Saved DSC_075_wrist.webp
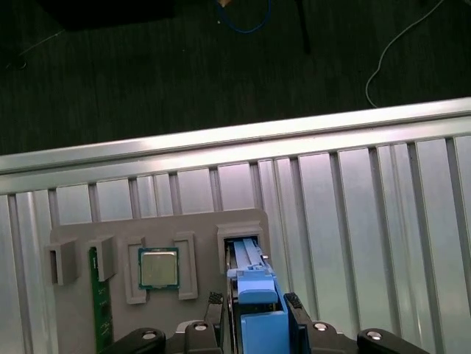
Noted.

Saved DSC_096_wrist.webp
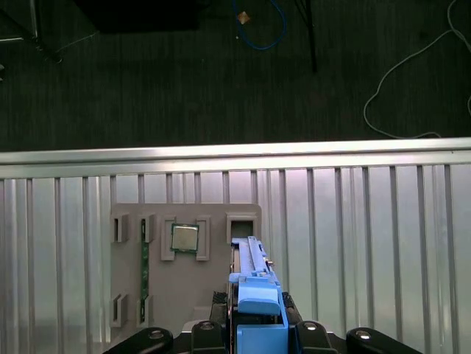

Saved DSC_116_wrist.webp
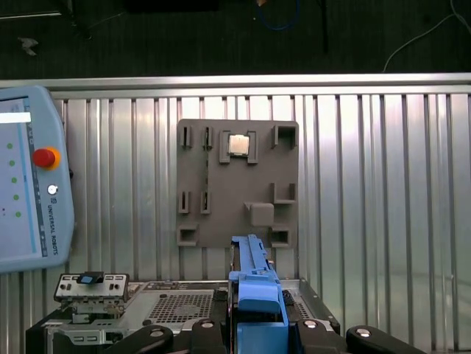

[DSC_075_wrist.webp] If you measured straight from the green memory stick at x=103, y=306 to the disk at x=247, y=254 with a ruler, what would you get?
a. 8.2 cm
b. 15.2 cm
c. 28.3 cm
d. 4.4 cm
b
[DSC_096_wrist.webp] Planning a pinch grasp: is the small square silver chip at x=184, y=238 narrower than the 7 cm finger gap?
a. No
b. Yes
b
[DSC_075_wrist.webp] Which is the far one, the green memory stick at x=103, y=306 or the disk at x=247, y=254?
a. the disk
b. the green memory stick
b
